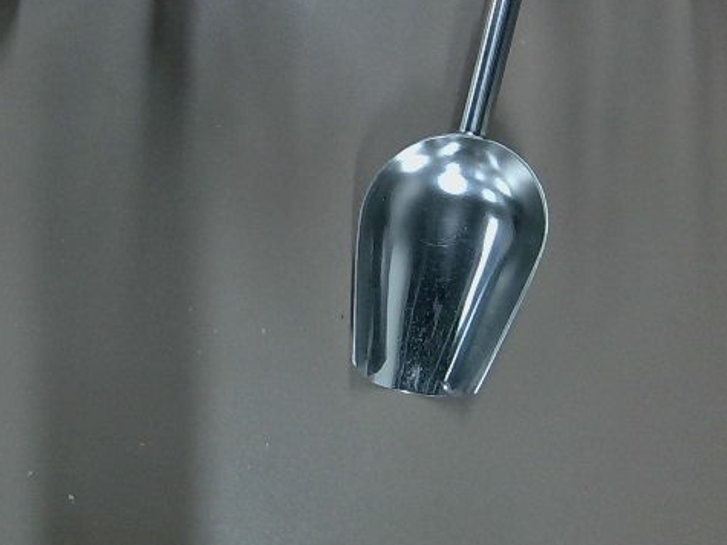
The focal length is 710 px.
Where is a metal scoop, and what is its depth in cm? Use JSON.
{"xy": [453, 216], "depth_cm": 37.2}
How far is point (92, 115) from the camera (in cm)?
40.9
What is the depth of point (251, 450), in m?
0.401
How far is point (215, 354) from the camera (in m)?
0.403
